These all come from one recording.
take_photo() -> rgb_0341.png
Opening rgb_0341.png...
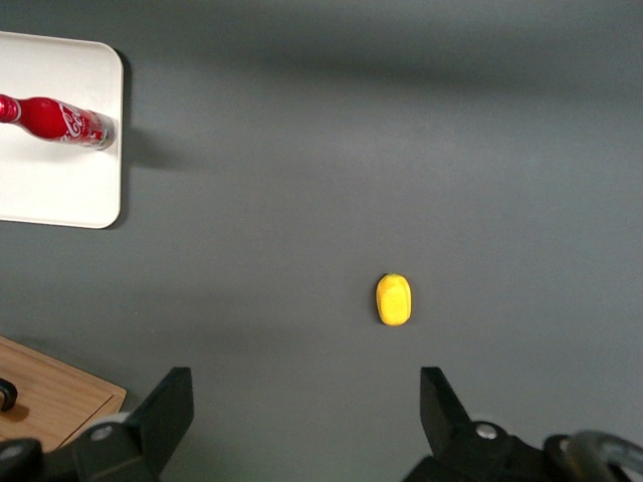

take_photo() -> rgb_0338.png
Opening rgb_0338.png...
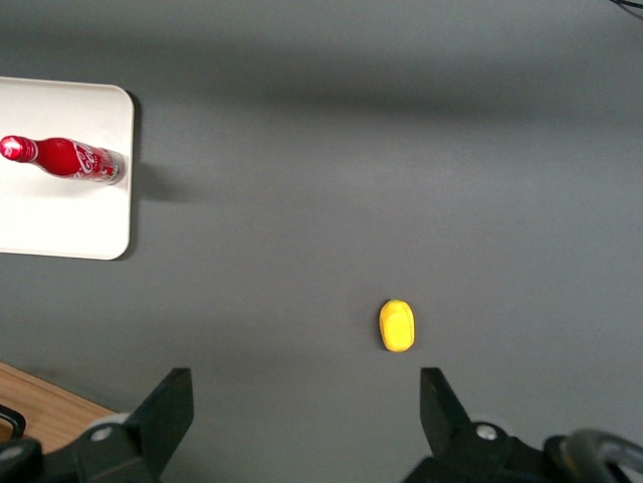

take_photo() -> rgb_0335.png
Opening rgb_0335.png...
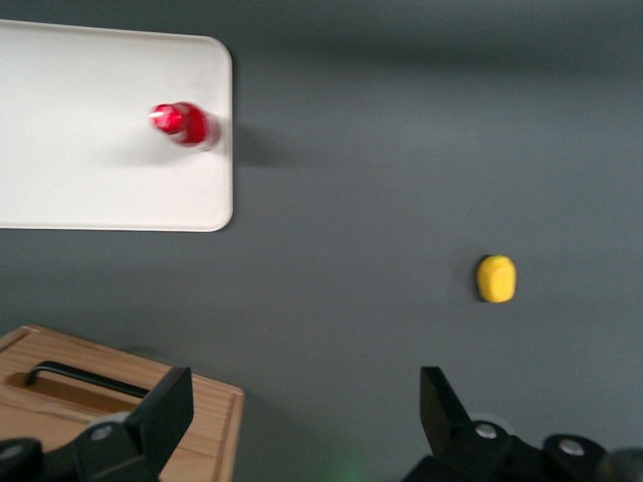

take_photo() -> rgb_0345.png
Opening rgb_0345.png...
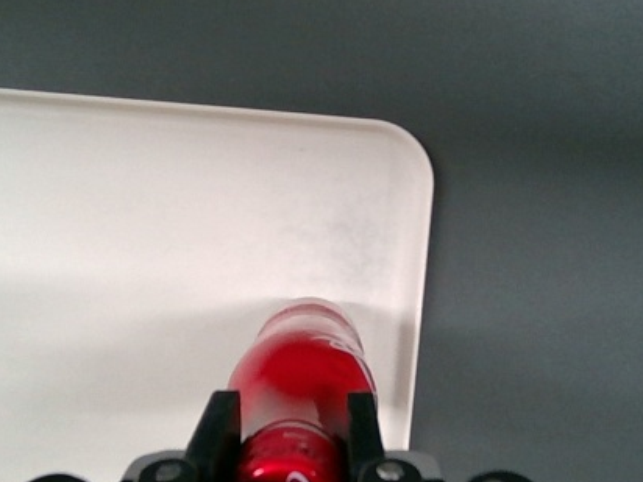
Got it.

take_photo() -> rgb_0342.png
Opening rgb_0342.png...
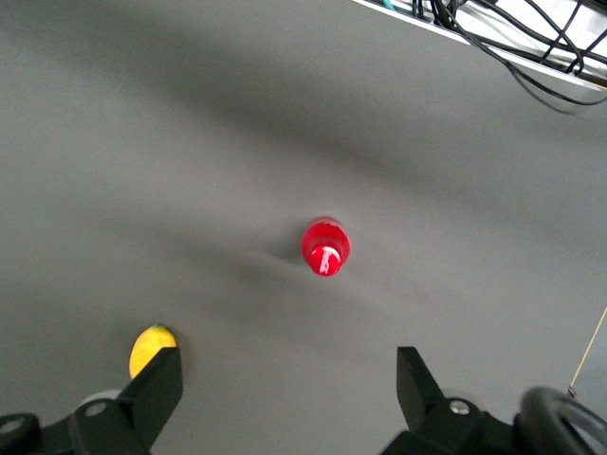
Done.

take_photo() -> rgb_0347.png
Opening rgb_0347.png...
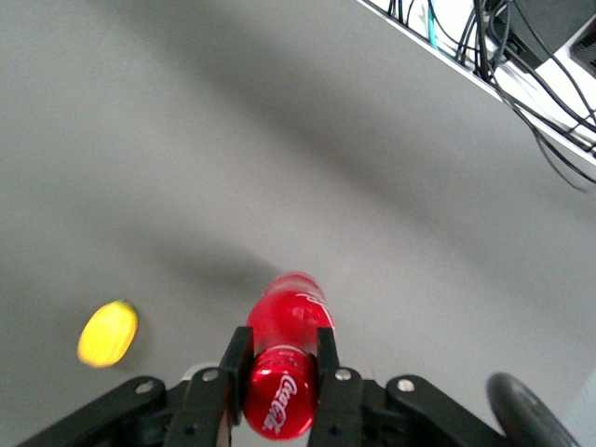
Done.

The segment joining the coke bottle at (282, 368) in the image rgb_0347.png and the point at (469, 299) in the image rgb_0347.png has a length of 0.411 meters.
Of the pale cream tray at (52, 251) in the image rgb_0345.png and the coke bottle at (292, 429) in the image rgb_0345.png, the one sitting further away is the pale cream tray.
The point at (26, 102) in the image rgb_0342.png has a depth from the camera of 0.479 meters.
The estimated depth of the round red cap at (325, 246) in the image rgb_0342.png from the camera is 0.303 meters.
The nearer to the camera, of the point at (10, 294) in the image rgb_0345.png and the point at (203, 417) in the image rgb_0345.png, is the point at (203, 417) in the image rgb_0345.png.
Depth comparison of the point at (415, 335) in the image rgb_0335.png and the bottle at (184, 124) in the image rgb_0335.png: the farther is the point at (415, 335) in the image rgb_0335.png.
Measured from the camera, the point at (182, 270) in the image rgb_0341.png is 0.599 meters away.
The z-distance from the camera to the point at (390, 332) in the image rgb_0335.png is 0.647 meters.
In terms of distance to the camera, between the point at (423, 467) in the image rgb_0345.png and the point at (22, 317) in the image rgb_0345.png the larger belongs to the point at (22, 317) in the image rgb_0345.png.
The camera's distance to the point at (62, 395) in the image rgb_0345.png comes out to 0.345 meters.
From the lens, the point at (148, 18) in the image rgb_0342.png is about 0.466 meters away.
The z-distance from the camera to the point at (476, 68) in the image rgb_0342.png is 0.462 meters.
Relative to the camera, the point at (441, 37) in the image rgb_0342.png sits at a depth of 0.460 meters.
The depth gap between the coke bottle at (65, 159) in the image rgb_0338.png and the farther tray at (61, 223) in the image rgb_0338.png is 0.130 meters.
